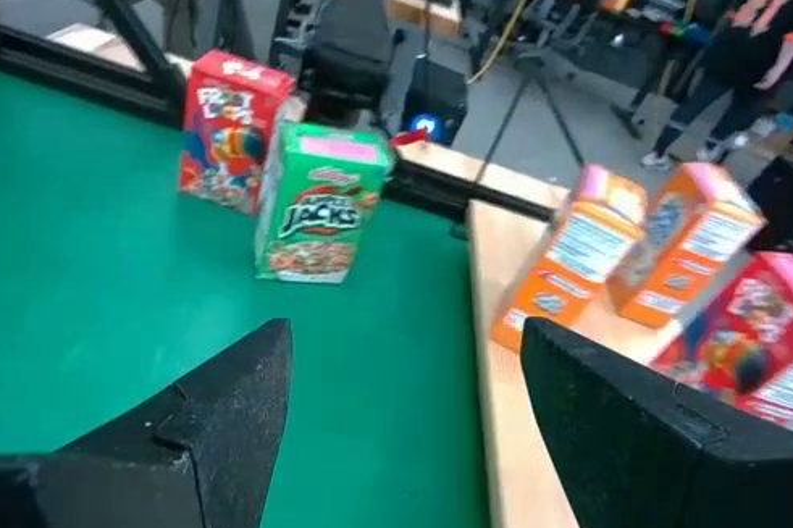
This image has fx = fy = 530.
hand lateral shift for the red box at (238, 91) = 4.4 inches to the left
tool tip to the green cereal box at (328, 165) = 10.4 inches
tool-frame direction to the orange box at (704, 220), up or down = down
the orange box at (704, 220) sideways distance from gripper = 9.4 inches to the right
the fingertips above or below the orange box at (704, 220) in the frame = below
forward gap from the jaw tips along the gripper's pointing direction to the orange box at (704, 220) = 10.9 inches
